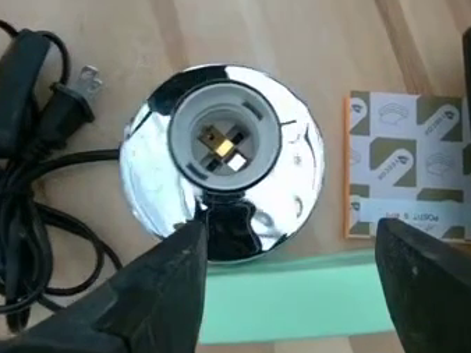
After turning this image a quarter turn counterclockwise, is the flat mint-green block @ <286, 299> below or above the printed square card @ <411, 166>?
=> Below
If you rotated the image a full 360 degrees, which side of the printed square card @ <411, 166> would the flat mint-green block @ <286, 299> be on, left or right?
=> Left
